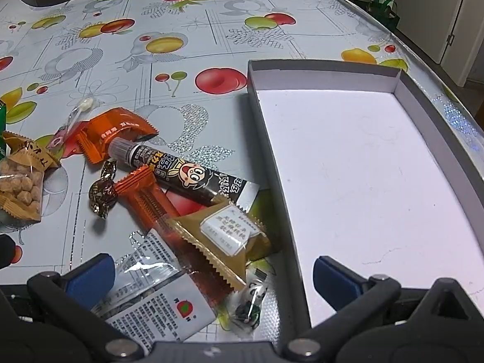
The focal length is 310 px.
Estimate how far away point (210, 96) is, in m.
0.33
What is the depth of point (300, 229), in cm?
22.3
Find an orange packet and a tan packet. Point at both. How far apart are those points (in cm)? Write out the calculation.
Orange packet: pixel (116, 122), depth ~ 27.8 cm
Tan packet: pixel (229, 238), depth ~ 18.6 cm
Difference across the image ~ 13.6 cm
Depth difference = 27.8 - 18.6 = 9.2 cm
Total distance = sqrt(difference across the image**2 + depth difference**2) = sqrt(13.6**2 + 9.2**2) = 16.4 cm
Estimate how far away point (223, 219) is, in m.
0.20
